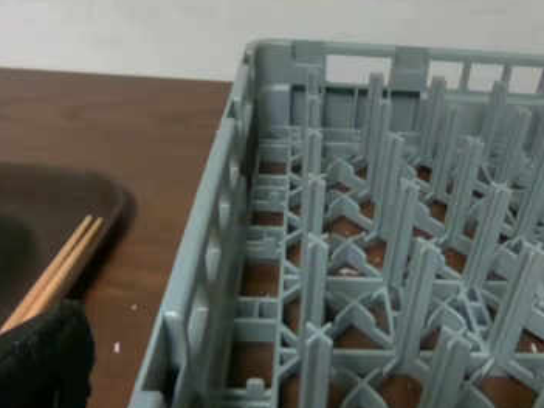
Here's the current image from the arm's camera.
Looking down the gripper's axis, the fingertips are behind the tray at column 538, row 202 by 24 centimetres.
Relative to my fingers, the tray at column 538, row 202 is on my right.
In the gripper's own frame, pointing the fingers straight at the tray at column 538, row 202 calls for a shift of 15 centimetres right and 11 centimetres down.
